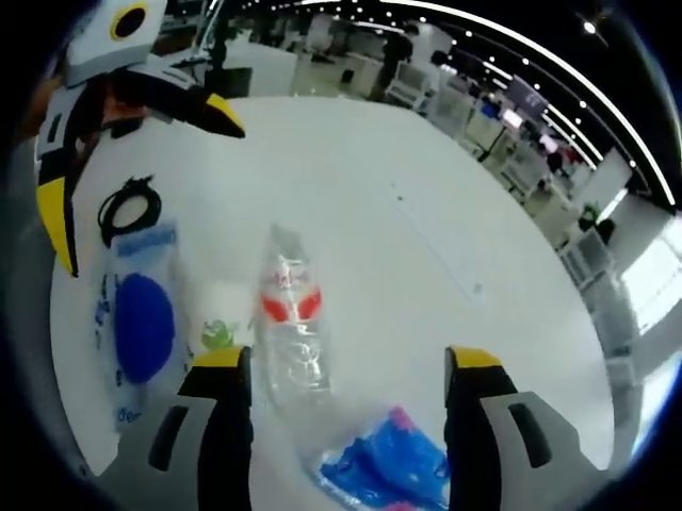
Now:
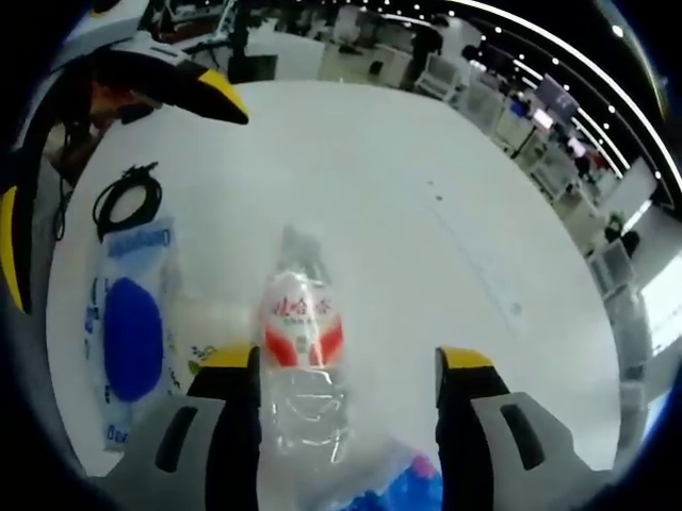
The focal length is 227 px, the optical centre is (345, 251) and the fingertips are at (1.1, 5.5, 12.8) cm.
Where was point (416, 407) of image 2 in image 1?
[395, 370]
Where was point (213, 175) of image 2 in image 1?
[207, 184]
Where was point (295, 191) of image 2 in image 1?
[279, 195]
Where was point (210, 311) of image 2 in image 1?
[216, 290]
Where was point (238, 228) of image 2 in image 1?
[232, 227]
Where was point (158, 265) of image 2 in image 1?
[165, 260]
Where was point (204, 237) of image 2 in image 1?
[204, 236]
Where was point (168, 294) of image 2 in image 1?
[177, 282]
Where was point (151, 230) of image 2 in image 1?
[159, 231]
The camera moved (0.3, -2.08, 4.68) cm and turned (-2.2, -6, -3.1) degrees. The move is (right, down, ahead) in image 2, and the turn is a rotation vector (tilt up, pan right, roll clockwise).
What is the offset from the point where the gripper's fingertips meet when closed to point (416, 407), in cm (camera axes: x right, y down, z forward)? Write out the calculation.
In image 1: (395, 370)
Lens distortion: too large to triangulate
Depth by eye ~ 15.2 cm
Right of the camera ~ 6.0 cm
Down from the camera ~ 13.2 cm
Offset = (right, down, depth) - fingertips = (6.0, 13.2, 15.2) - (1.1, 5.5, 12.8) = (4.9, 7.7, 2.4) cm
Is that point where the fingertips would close? no
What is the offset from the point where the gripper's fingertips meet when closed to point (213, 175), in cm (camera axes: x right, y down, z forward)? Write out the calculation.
In image 1: (207, 184)
Lens distortion: too large to triangulate
Depth by eye ~ 23.6 cm
Right of the camera ~ -16.4 cm
Down from the camera ~ -9.5 cm
Offset = (right, down, depth) - fingertips = (-16.4, -9.5, 23.6) - (1.1, 5.5, 12.8) = (-17.5, -15.0, 10.8) cm
Is that point where the fingertips would close? no
